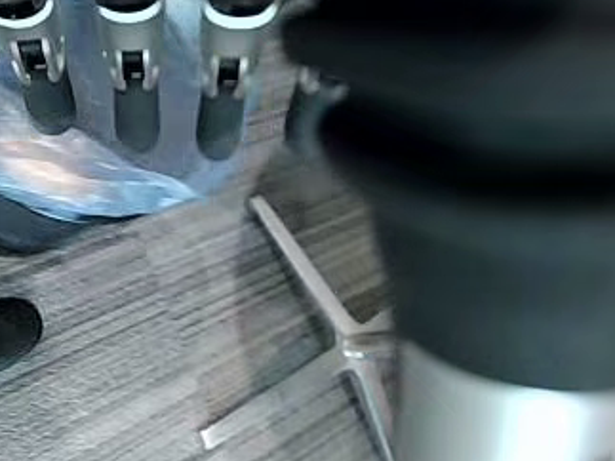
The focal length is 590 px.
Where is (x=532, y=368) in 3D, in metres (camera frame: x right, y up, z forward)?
(0.027, -0.017, 0.076)

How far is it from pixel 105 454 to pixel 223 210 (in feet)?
0.948

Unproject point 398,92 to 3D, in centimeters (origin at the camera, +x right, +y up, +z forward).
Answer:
(0.9, 1.5, 6.5)

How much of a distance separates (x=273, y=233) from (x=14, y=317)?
29.6cm

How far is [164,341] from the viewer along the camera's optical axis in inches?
24.76

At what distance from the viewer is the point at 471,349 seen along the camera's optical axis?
0.254 ft

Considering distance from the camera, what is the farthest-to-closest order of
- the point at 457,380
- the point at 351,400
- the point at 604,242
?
the point at 351,400, the point at 457,380, the point at 604,242

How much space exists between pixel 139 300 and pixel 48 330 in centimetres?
9.8

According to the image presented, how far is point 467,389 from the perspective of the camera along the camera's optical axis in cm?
8.3

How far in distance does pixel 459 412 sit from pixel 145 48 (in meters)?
0.122

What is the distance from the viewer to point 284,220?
28.31 inches

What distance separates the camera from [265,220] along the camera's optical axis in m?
0.693

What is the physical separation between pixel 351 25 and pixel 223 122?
128 millimetres

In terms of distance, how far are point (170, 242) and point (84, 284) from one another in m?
0.102

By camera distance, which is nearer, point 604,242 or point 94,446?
point 604,242

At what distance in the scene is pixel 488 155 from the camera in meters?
0.063

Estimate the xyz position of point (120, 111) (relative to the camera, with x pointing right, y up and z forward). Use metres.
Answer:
(-0.062, 0.040, 0.191)

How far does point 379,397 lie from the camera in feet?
2.352

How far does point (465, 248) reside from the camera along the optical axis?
0.068 metres

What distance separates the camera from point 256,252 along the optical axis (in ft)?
2.273

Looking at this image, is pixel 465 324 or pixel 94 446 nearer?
pixel 465 324

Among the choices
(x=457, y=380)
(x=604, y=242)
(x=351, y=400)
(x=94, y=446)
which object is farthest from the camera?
(x=351, y=400)

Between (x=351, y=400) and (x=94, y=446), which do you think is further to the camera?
(x=351, y=400)
